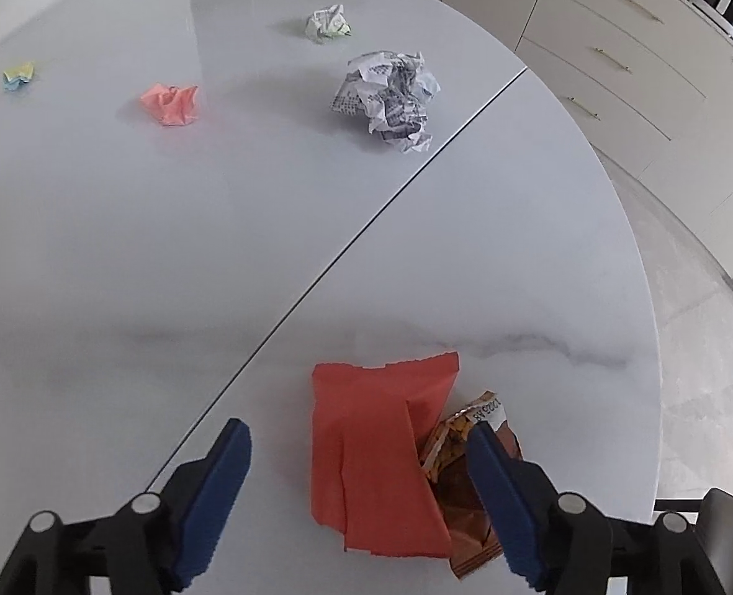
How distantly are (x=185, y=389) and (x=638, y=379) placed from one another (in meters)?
0.229

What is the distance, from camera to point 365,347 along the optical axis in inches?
6.26

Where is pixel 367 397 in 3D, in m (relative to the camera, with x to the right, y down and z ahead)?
(0.000, 0.032, 0.121)

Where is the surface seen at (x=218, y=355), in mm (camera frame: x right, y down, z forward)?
(-61, 23, 149)

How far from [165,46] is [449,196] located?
0.966 feet

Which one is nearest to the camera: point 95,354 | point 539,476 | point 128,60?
point 539,476

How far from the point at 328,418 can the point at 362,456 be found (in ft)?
0.055

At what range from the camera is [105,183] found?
183 millimetres

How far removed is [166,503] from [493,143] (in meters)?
0.257

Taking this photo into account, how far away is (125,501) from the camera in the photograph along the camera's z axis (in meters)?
0.116

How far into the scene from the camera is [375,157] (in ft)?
0.687

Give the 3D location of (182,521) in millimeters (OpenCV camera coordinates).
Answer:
(-38, 45, 62)

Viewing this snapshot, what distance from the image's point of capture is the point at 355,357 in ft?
0.513

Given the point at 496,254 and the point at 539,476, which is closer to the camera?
the point at 539,476

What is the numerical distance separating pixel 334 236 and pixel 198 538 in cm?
14.4

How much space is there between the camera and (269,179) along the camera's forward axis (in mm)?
193

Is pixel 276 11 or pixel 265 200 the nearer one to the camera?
pixel 265 200

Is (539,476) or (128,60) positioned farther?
(128,60)

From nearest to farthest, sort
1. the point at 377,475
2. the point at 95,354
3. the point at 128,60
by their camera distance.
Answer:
the point at 377,475 < the point at 95,354 < the point at 128,60

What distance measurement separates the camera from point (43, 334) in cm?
14.0

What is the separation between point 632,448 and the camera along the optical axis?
0.154 meters

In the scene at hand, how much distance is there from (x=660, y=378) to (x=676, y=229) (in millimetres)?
1884

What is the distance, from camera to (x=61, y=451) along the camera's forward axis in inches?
4.67
